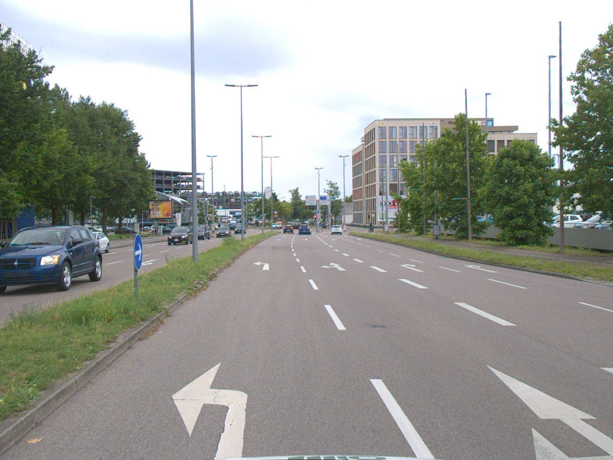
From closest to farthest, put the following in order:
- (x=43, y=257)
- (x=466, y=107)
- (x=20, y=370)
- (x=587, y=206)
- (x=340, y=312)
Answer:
(x=20, y=370)
(x=340, y=312)
(x=43, y=257)
(x=587, y=206)
(x=466, y=107)

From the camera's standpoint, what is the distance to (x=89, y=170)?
61867 mm

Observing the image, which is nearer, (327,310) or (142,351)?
(142,351)

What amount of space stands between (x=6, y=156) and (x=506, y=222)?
32.6 m

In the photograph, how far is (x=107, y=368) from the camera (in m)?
6.43

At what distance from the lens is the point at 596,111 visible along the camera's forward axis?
26921 mm

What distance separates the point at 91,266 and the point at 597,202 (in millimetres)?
20746

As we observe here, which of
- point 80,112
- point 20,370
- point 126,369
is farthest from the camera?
point 80,112

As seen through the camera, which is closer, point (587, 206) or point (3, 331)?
point (3, 331)

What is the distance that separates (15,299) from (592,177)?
2307 centimetres

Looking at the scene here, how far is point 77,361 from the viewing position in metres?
6.14

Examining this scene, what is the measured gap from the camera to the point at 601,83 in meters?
27.2

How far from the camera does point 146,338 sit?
823 centimetres

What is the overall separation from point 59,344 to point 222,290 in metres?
7.72

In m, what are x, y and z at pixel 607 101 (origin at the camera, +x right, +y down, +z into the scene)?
(12.83, -5.22, 26.44)

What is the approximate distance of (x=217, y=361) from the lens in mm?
6994

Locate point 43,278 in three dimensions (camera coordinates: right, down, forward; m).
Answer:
(-6.17, 1.08, 14.50)

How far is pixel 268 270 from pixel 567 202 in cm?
1448

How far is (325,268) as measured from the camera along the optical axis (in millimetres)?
22826

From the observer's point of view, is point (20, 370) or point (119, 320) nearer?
point (20, 370)

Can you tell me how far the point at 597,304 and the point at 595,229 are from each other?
103 ft

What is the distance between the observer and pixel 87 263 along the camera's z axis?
16.2 m

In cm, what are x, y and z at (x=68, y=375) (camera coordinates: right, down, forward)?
(-219, 128, 569)
